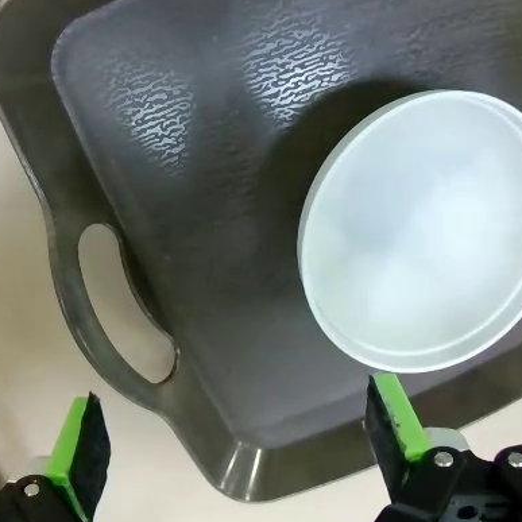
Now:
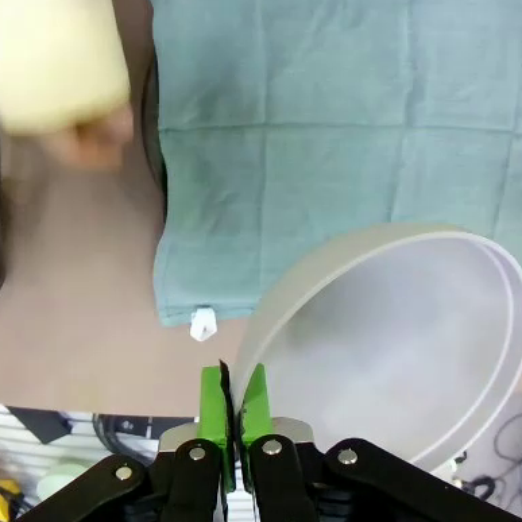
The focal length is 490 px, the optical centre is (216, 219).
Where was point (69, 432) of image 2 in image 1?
out of view
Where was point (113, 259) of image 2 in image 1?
[143, 476]
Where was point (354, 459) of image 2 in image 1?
on the gripper
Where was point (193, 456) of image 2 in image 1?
on the gripper
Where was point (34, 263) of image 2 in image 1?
hidden
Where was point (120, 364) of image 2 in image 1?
out of view
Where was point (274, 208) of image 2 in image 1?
[334, 360]
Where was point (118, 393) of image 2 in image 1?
out of view
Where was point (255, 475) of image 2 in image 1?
on the gripper
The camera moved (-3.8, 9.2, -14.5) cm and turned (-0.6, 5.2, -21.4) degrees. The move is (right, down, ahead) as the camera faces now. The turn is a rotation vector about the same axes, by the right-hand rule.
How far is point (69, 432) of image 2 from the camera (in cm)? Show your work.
Match in image 1: out of view, so can't triangulate
Depth by eye ≈ 66.2 cm
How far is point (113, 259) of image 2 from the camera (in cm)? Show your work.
Match in image 1: (143, 476)
Lens distortion: too large to triangulate
Depth by eye ≈ 41.6 cm
